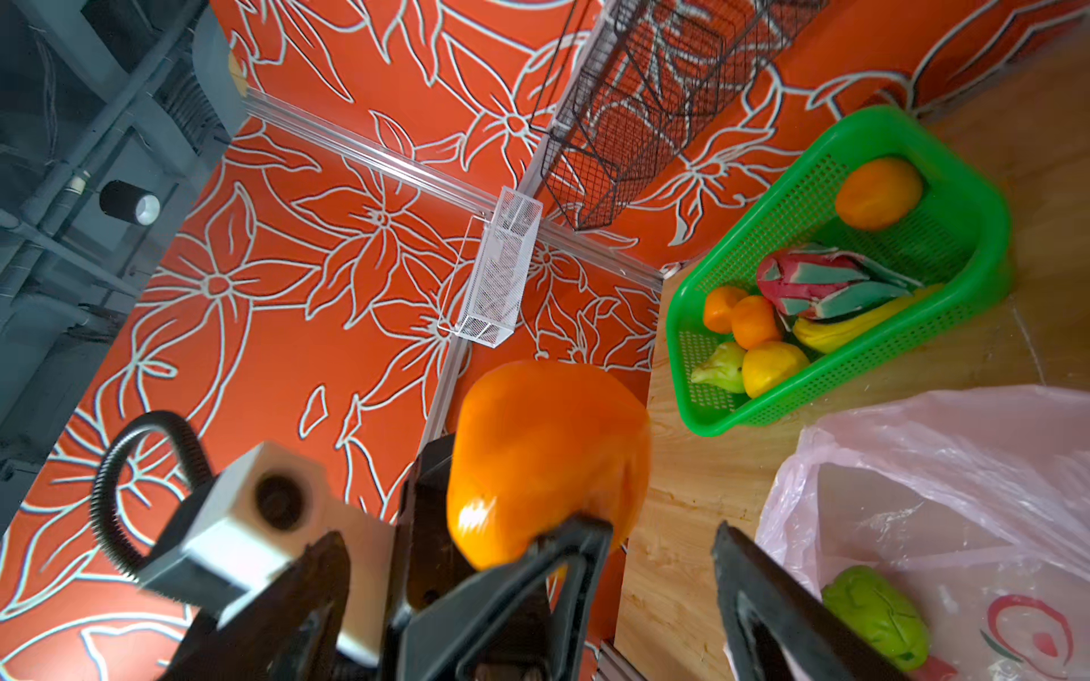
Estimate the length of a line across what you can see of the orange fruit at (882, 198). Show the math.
Physical size ≈ 7.1 cm
Edges: (859, 167), (898, 220)
Size in pixels = √((898 - 859)² + (220 - 167)²) = 66 px
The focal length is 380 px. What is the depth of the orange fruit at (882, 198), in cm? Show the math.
Depth = focal length · physical size / size in pixels = 380 · 7.1 / 66 = 40.9 cm
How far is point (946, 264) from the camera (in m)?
0.389
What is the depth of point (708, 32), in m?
0.455
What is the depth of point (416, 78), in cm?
60.8
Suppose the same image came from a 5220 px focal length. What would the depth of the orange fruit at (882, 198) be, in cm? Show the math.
Depth = focal length · physical size / size in pixels = 5220 · 7.1 / 66 = 561.5 cm
